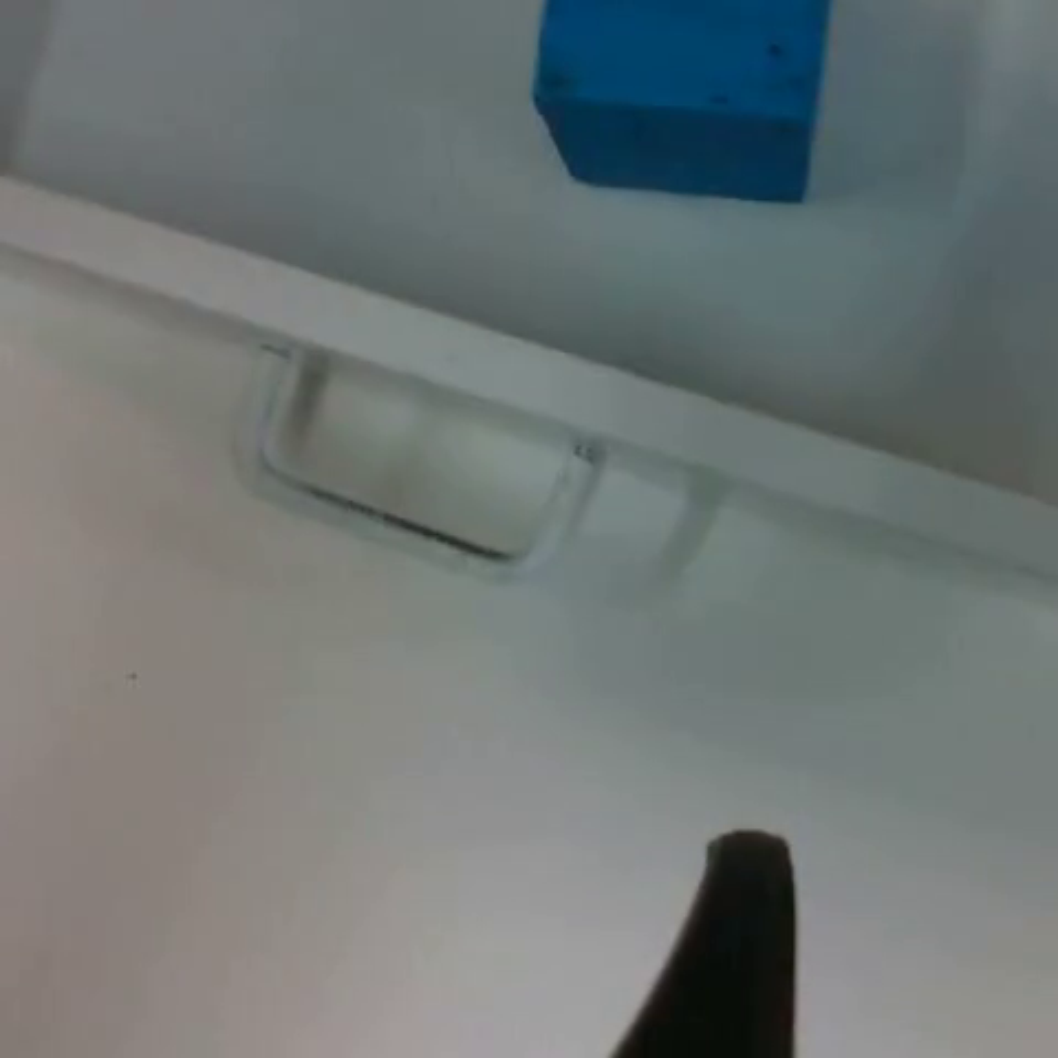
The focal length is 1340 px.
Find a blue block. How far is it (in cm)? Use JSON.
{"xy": [688, 98], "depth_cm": 25.1}
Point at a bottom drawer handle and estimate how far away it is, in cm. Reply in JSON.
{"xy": [287, 373], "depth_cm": 30.3}
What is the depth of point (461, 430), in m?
0.30
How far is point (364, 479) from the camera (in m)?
0.30
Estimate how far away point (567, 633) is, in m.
0.29
